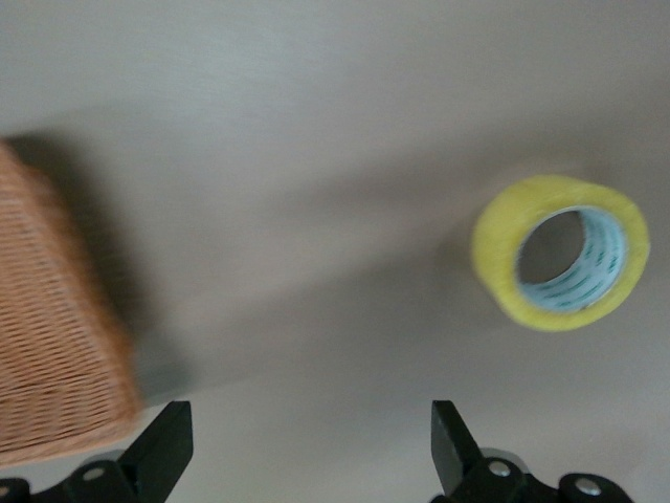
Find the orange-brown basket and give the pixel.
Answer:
(52,345)

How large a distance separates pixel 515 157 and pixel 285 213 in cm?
17.6

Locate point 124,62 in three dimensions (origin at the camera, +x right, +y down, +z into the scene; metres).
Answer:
(-0.144, -0.130, 0.271)

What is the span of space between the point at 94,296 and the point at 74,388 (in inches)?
5.00

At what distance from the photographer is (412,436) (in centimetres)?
38.0

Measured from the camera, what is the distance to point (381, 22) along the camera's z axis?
266 mm

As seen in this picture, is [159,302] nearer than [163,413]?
No

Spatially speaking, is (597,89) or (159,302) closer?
(597,89)

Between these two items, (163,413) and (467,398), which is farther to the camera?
(467,398)

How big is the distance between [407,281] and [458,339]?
7.1 cm

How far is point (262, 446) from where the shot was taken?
1.255 ft

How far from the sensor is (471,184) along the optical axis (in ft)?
0.997

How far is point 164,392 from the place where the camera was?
356 millimetres

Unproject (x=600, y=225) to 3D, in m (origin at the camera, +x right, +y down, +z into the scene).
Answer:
(0.192, -0.022, 0.295)

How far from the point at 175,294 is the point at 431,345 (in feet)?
0.714

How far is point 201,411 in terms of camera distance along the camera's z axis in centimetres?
36.6

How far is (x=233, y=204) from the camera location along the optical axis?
1.000 feet

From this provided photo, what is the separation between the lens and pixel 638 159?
0.300 meters
